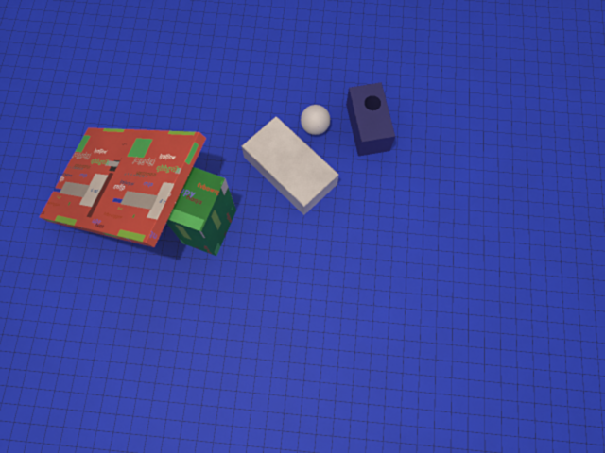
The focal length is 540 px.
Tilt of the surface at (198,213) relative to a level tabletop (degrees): 0
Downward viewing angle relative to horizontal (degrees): 73
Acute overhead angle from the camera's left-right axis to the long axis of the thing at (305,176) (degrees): 46
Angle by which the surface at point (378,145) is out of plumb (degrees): 0
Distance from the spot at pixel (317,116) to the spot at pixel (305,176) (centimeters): 7
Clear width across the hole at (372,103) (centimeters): 2
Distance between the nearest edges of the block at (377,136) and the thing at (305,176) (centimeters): 4
